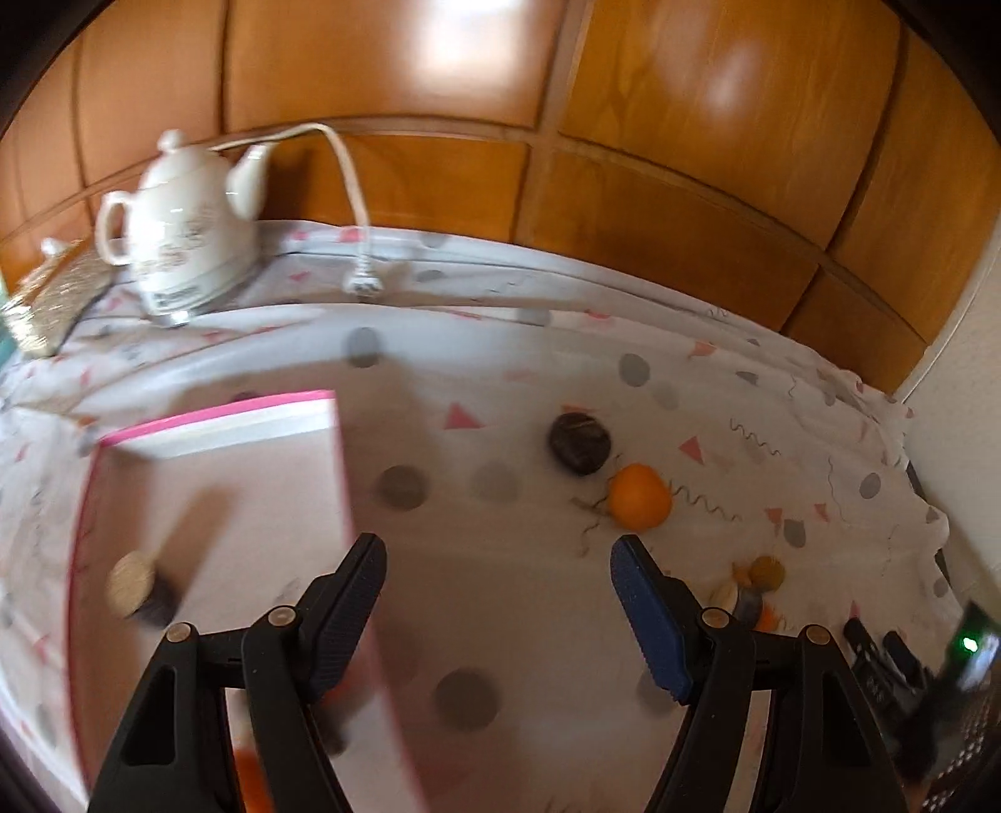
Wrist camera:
Q1. Can I get the width of the dark round fruit near [579, 441]?
A1. About 1.6 in, judging by the image.

Q2. What's the camera depth reading for the orange near [641, 501]?
A2. The depth is 8.0 in.

Q3. Can you tell how far the dark round fruit near [579, 441] is from the camera?
A3. 9.1 in, roughly.

